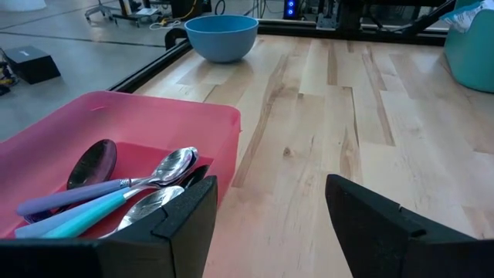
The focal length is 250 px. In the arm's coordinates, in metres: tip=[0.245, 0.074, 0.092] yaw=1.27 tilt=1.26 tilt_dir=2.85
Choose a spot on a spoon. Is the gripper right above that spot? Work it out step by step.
Spoon: pixel (170, 169)
Going straight down, the gripper lands: below the picture
Offset right in the picture: about -0.091 m
Offset up in the picture: about 0.104 m
Picture right, in the arm's axes = (cos(yaw), sin(yaw)) = (cos(1.27), sin(1.27)) = (0.296, 0.955)
Picture up, in the arm's axes = (-sin(yaw), cos(yaw)) = (-0.955, 0.296)
Move = offset right * picture right + offset up * picture up = -0.091 * (0.296, 0.955) + 0.104 * (-0.955, 0.296) = (-0.126, -0.056) m
Target = tip + move = (0.245, 0.074) + (-0.126, -0.056) = (0.119, 0.018) m
Distance to move = sqrt((-0.126)^2 + (-0.056)^2) = 0.138 m
Lined up (within 0.02 m)? 0.138 >= 0.02, so no
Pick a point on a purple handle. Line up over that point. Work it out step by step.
Purple handle: pixel (42, 204)
Going straight down, the gripper lands: below the picture
Offset right in the picture: about -0.195 m
Offset up in the picture: about 0.063 m
Picture right, in the arm's axes = (cos(yaw), sin(yaw)) = (cos(1.27), sin(1.27)) = (0.296, 0.955)
Picture up, in the arm's axes = (-sin(yaw), cos(yaw)) = (-0.955, 0.296)
Move = offset right * picture right + offset up * picture up = -0.195 * (0.296, 0.955) + 0.063 * (-0.955, 0.296) = (-0.118, -0.168) m
Target = tip + move = (0.245, 0.074) + (-0.118, -0.168) = (0.127, -0.094) m
Distance to move = sqrt((-0.118)^2 + (-0.168)^2) = 0.205 m
Lined up before the move (within 0.02 m)? 0.205 >= 0.02, so no
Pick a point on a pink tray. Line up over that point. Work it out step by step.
Pink tray: pixel (153, 126)
Going straight down, the gripper lands: below the picture
Offset right in the picture: about -0.124 m
Offset up in the picture: about 0.165 m
Picture right, in the arm's axes = (cos(yaw), sin(yaw)) = (cos(1.27), sin(1.27)) = (0.296, 0.955)
Picture up, in the arm's axes = (-sin(yaw), cos(yaw)) = (-0.955, 0.296)
Move = offset right * picture right + offset up * picture up = -0.124 * (0.296, 0.955) + 0.165 * (-0.955, 0.296) = (-0.194, -0.070) m
Target = tip + move = (0.245, 0.074) + (-0.194, -0.070) = (0.051, 0.004) m
Distance to move = sqrt((-0.194)^2 + (-0.070)^2) = 0.206 m
Lined up before the move (within 0.02 m)? 0.206 >= 0.02, so no
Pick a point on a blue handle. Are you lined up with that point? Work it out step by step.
Blue handle: pixel (72, 228)
Going straight down, the gripper lands: below the picture
Offset right in the picture: about -0.152 m
Offset up in the picture: about 0.037 m
Picture right, in the arm's axes = (cos(yaw), sin(yaw)) = (cos(1.27), sin(1.27)) = (0.296, 0.955)
Picture up, in the arm's axes = (-sin(yaw), cos(yaw)) = (-0.955, 0.296)
Move = offset right * picture right + offset up * picture up = -0.152 * (0.296, 0.955) + 0.037 * (-0.955, 0.296) = (-0.080, -0.134) m
Target = tip + move = (0.245, 0.074) + (-0.080, -0.134) = (0.165, -0.060) m
Distance to move = sqrt((-0.080)^2 + (-0.134)^2) = 0.156 m
Lined up (within 0.02 m)? 0.156 >= 0.02, so no
